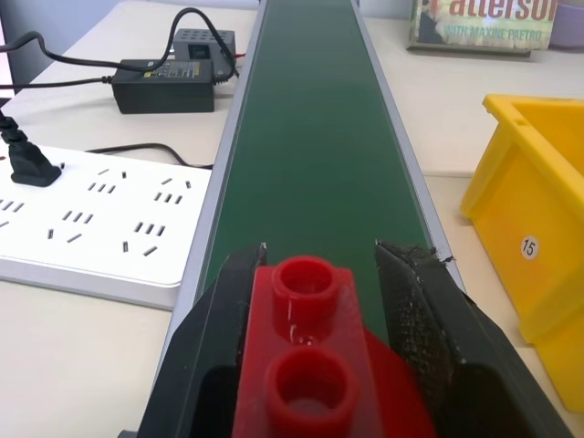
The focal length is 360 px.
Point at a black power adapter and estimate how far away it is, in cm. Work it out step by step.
Position in the image: (179, 87)
Endpoints: (112, 88), (213, 85)
Apparent span = √((213 − 112)² + (88 − 85)²) = 101 px
Real span ≈ 9.1 cm
Depth = focal length × real span ÷ apparent span = 360 × 9.1 ÷ 101 = 32.4 cm
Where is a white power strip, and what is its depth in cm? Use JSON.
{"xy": [108, 232], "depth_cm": 19.6}
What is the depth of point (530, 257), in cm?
18.9
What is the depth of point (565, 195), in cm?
15.8
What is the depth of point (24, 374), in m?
0.164
